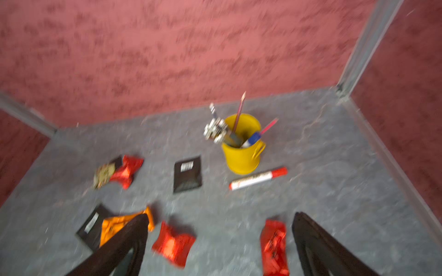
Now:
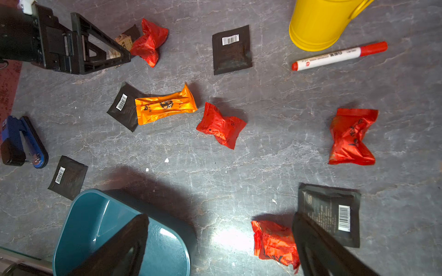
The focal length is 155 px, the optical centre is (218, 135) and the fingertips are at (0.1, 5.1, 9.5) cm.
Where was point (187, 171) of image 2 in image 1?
out of view
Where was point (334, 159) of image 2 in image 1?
[265, 273]
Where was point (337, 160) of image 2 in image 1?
[267, 274]
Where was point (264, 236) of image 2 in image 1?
out of view
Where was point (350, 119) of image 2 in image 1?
[270, 231]
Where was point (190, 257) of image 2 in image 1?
out of view
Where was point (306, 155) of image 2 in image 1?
[246, 268]
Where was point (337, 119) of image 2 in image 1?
[264, 231]
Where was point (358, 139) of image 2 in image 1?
[279, 250]
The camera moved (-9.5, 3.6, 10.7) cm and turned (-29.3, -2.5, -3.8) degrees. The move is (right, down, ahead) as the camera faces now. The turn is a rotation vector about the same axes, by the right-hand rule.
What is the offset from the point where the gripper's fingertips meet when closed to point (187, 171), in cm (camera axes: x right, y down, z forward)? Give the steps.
Match in image 1: out of view, so can't triangulate
Depth by eye ≈ 31.5 cm
Right of the camera ≈ -6.3 cm
Down from the camera ≈ 6.8 cm
Offset = (right, down, depth) − fingertips = (-6.3, 6.8, 31.5) − (0.1, 5.1, 9.5) = (-6.4, 1.7, 22.0) cm
Would closing now pinch that exact spot? no
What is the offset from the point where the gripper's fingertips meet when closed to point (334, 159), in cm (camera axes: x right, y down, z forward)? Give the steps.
Match in image 1: (265, 273)
Lens distortion: small
Corrected for the turn = (265, 273) rotated by (29.3, 2.5, 3.8) degrees = (255, 172)
Shift in x = 255 − 334 = -79 px
Pixels from centre = 255 − 218 = 37 px
Depth = (focal length × move right − pixels from centre × move ahead) / shift = (155 × (-9.5) − 37 × 10.7) / (-79) = (-1472.5 − 395.9) / (-79) = -1868.4 / (-79) = 23.7 cm
Right of the camera ≈ 17.8 cm
Down from the camera ≈ 3.4 cm
Offset = (right, down, depth) − fingertips = (17.8, 3.4, 23.7) − (0.1, 5.1, 9.5) = (17.7, -1.7, 14.2) cm
Would closing now pinch that exact spot? no
